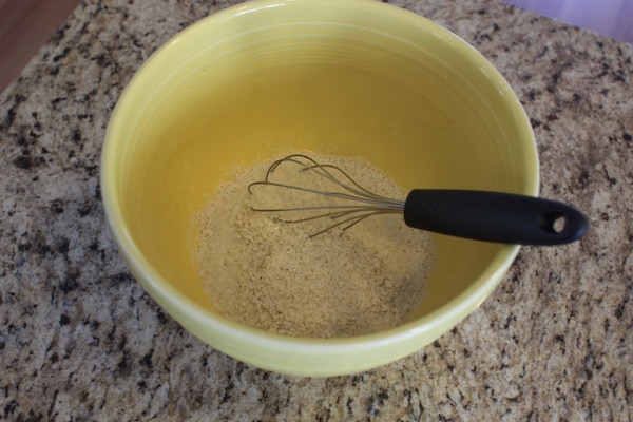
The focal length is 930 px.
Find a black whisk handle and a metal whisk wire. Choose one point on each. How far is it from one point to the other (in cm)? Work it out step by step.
Black whisk handle: pixel (495, 216), depth ≈ 52.4 cm
Metal whisk wire: pixel (332, 211), depth ≈ 68.0 cm
Gap across the image ≈ 8.9 cm
Depth gap = 68.0 - 52.4 = 15.6 cm
Total distance = √(gap across the image² + depth gap²) = √(8.9² + 15.6²) = 18.0 cm
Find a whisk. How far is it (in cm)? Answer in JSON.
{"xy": [428, 208], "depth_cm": 56.9}
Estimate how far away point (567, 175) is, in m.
0.698
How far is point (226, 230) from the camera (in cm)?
66.6
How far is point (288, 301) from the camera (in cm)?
62.1
